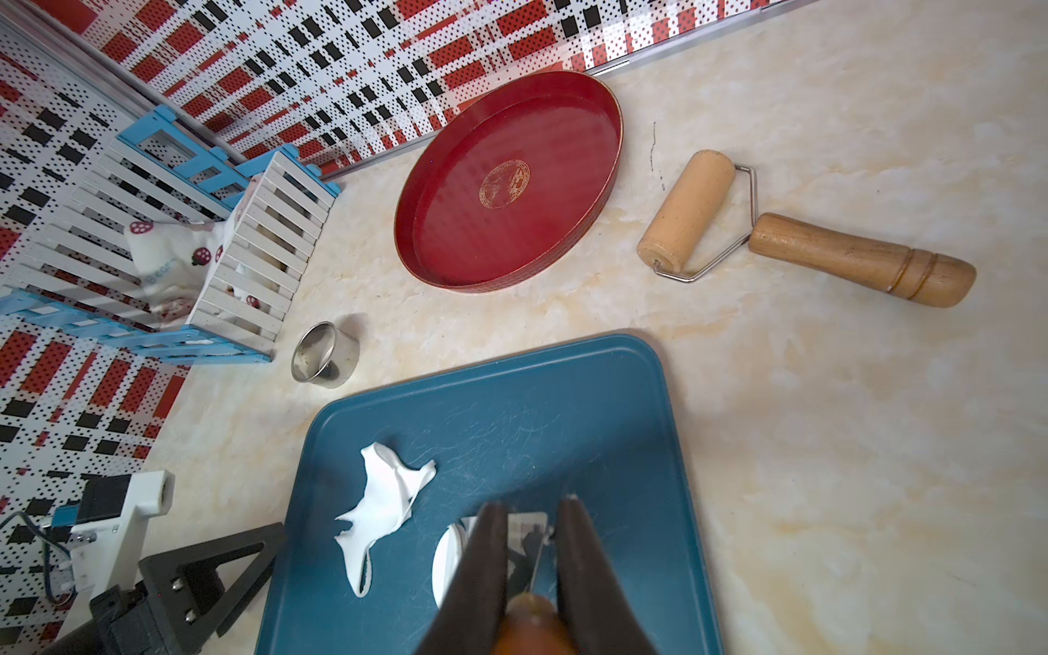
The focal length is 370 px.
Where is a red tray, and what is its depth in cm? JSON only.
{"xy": [507, 187], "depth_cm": 44.9}
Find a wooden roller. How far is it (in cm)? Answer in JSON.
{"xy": [929, 278], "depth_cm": 21.7}
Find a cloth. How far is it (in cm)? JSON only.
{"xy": [394, 485], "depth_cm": 32.6}
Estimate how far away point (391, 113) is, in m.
0.625
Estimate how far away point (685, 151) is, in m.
0.359
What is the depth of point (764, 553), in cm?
21.6
